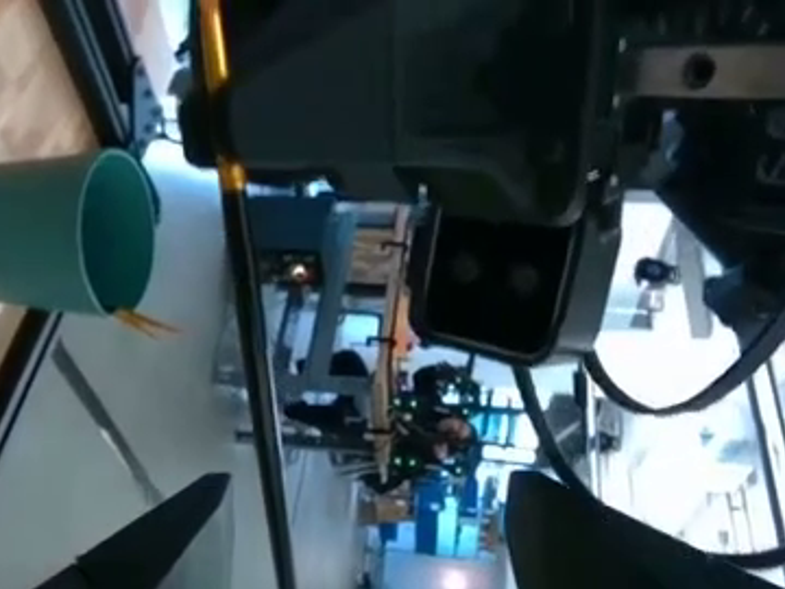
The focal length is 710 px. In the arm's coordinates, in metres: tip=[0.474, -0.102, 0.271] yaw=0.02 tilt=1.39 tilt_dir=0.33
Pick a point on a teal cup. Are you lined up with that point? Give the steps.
Teal cup: at (29, 219)
Where the gripper would land, going straight down: left of the picture
Offset right in the picture ≈ 0.196 m
Offset up in the picture ≈ 0.083 m
Picture right, in the arm's axes = (cos(yaw), sin(yaw)) = (cos(0.02), sin(0.02)) = (1.000, 0.020)
Picture up, in the arm's axes = (-sin(yaw), cos(yaw)) = (-0.020, 1.000)
Move = offset right · picture right + offset up · picture up = 0.196 · (1.000, 0.020) + 0.083 · (-0.020, 1.000) = (0.194, 0.087) m
Goal = tip + move = (0.474, -0.102) + (0.194, 0.087) = (0.668, -0.015) m
Length of the move = √(0.194² + 0.087²) = 0.213 m
Lined up (within 0.02 m)? 0.213 ≥ 0.02, so no
